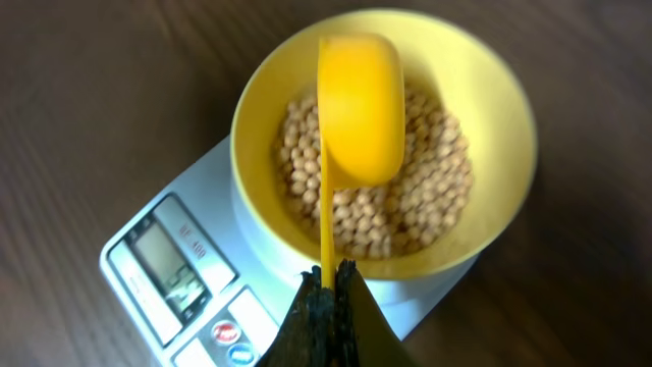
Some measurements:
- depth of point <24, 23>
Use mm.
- 284 mm
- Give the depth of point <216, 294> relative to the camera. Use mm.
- 177 mm
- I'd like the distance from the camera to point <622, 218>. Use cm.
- 19.2 cm
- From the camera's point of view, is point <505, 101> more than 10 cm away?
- yes
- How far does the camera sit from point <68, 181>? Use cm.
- 23.0 cm
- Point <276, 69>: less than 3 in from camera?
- no
